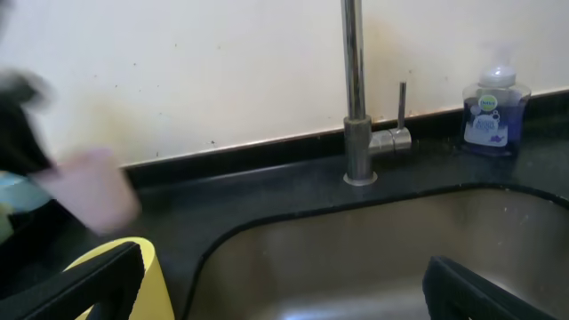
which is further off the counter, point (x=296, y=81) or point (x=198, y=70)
Point (x=198, y=70) is higher.
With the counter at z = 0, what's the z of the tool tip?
The tips are 173 mm up.
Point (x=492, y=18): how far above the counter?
It's 183 mm up.
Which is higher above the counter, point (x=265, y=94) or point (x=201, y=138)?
Point (x=265, y=94) is higher.
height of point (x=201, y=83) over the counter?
Its height is 161 mm.
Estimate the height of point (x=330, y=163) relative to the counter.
It's 0 mm up.
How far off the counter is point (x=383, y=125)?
It's 46 mm up.
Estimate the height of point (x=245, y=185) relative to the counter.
It's 0 mm up.
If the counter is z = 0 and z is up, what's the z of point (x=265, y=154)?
It's 31 mm up.
